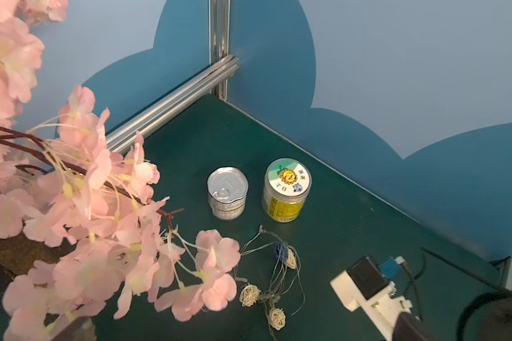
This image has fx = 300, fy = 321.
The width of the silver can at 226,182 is 6.9 cm.
